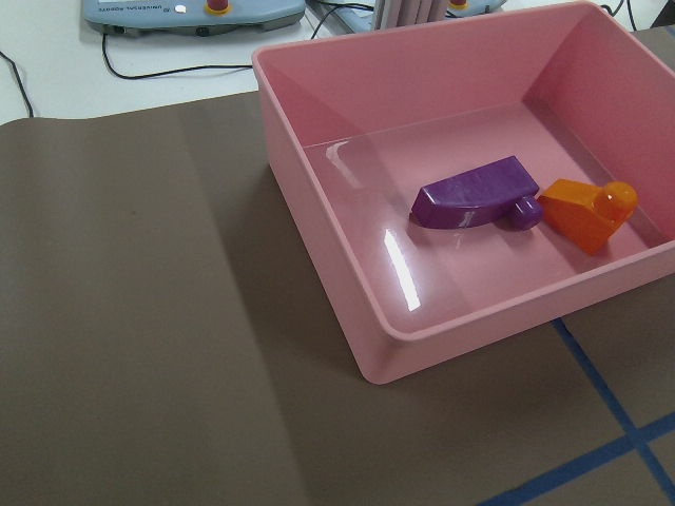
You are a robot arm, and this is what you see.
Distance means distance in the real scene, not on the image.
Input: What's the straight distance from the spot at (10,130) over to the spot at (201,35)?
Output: It comes to 35.1 centimeters.
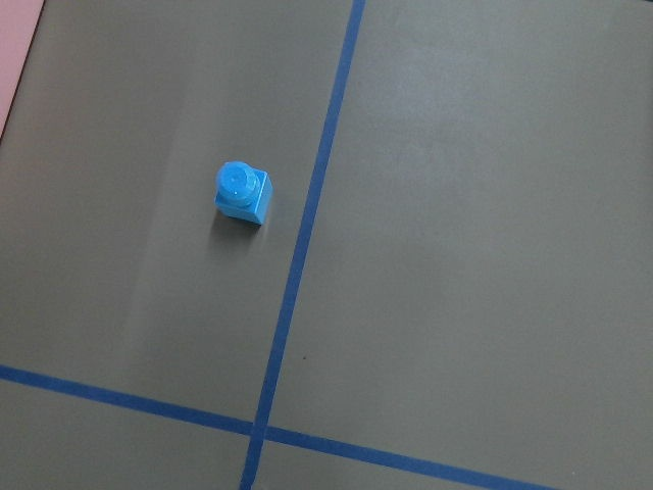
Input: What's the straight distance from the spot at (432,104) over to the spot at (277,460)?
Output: It comes to 29.8 centimeters.
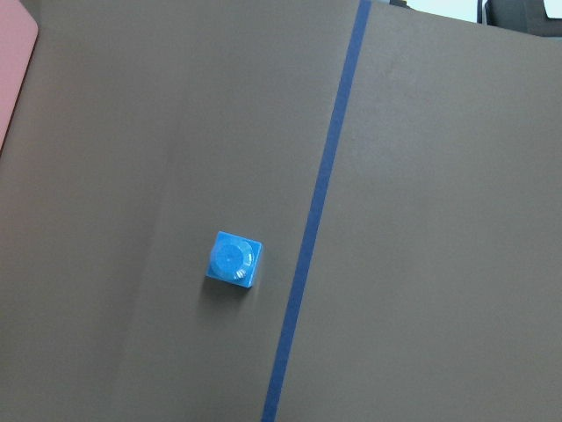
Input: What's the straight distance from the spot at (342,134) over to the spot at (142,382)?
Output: It comes to 24.4 centimeters.
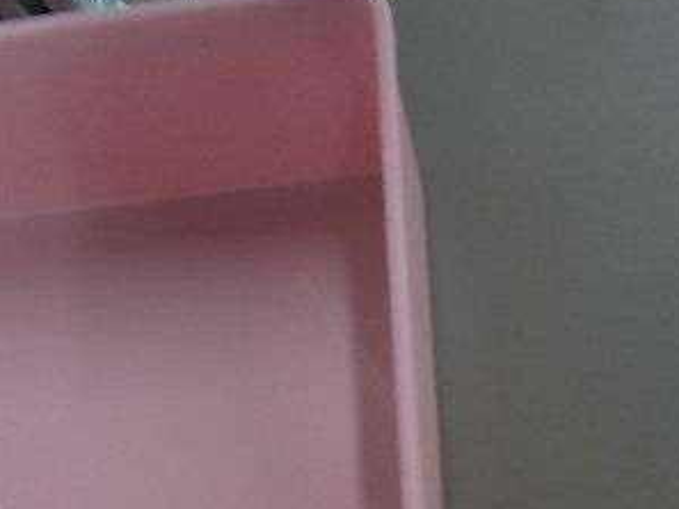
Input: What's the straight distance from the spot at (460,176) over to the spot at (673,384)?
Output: It comes to 10.3 centimeters.
